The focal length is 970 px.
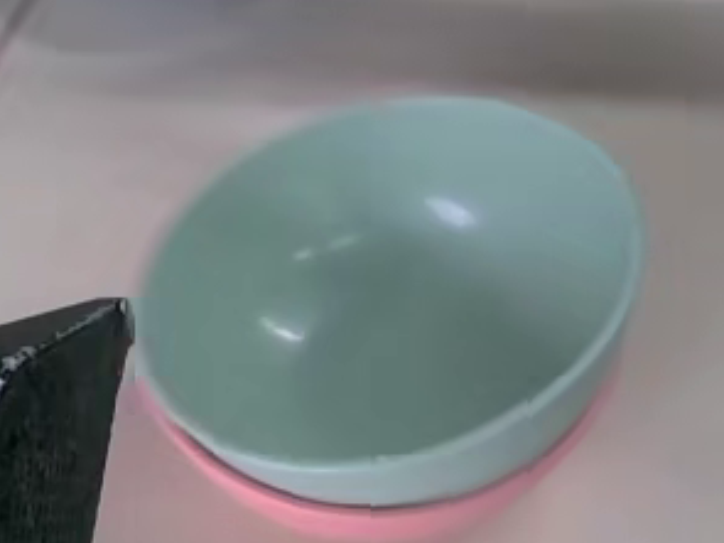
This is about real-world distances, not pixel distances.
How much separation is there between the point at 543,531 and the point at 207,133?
7.50 inches

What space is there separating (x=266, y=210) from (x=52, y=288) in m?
0.08

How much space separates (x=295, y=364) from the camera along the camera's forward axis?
0.944ft

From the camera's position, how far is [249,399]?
271mm

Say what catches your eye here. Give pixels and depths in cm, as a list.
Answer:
- pink bowl (376, 524): 22.1 cm

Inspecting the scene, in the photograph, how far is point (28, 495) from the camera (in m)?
0.07

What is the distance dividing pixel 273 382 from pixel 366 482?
0.08m

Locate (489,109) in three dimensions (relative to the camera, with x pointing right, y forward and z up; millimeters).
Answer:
(36, 275, 46)

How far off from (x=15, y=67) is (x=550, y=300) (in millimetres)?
238

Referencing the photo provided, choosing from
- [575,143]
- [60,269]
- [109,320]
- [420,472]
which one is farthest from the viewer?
[60,269]

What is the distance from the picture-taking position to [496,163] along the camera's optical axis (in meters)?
0.28

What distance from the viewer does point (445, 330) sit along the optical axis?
0.29 m

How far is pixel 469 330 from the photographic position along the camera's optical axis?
0.955ft

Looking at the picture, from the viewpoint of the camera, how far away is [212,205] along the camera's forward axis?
0.28 metres

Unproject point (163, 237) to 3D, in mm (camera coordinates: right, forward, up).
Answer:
(-55, 268, 10)

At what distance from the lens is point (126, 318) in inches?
3.92

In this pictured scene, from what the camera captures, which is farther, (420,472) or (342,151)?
(342,151)

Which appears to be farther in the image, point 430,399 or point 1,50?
point 1,50
